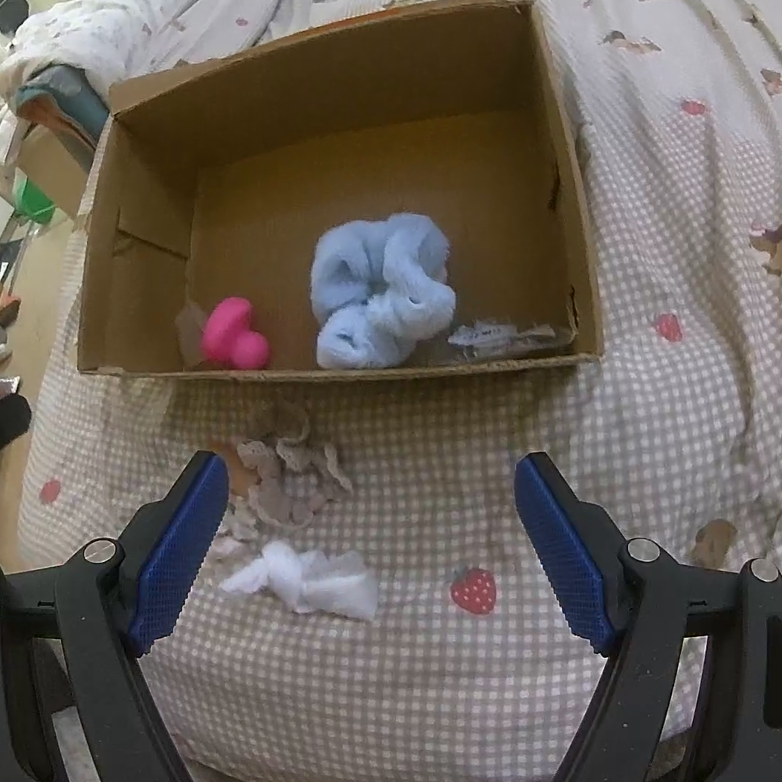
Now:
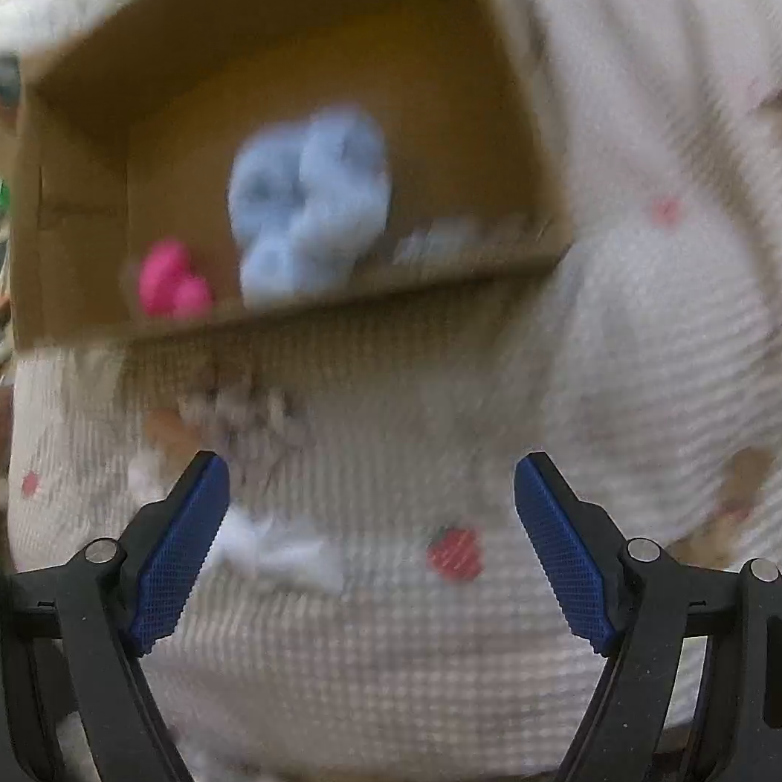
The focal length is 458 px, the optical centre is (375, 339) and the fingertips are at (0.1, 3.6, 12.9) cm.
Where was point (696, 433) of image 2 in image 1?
[679, 505]
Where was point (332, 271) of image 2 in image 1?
[399, 352]
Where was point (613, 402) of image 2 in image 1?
[616, 477]
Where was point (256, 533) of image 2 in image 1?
[301, 563]
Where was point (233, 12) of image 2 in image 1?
[324, 94]
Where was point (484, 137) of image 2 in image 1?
[531, 246]
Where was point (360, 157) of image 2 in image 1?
[435, 258]
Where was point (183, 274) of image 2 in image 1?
[245, 327]
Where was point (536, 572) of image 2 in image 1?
[541, 608]
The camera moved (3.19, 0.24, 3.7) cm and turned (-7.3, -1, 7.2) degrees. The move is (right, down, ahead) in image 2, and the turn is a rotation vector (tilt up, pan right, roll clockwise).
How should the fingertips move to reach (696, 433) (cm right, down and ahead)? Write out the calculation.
Match in image 1: (679, 505)
Lens distortion: too large to triangulate
Depth by eye: about 13.5 cm
Right of the camera: about 11.8 cm
Down from the camera: about 3.4 cm
From the fingertips = (right, down, depth) - fingertips = (11.8, 3.4, 13.5) - (0.1, 3.6, 12.9) = (11.7, -0.2, 0.6) cm
Between the fingers? no
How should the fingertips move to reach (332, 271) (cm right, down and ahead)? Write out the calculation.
Match in image 1: (399, 352)
Lens distortion: small
With the camera's turn undone = (399, 352) rotated by (7.3, 1, -7.2) degrees = (405, 290)
Disparity in x = 405 - 332 = 73 px
Pixels from centre = 405 - 375 = 30 px
Depth = (focal length * move right - pixels from centre * move ahead) / disparity = (458 * 3.19 - 30 * 3.7) / 73 = (1461.02 - 111) / 73 = 1350.02 / 73 = 18.5 cm
Right of the camera = (x - centre x) * depth / focal length = (332 - 375) * 18.5 / 458 = -1.7 cm
Down from the camera = (y - centre y) * depth / focal length = (271 - 339) * 18.5 / 458 = -2.7 cm
From the fingertips = (right, down, depth) - fingertips = (-1.7, -2.7, 18.5) - (0.1, 3.6, 12.9) = (-1.8, -6.3, 5.6) cm
Between the fingers? no
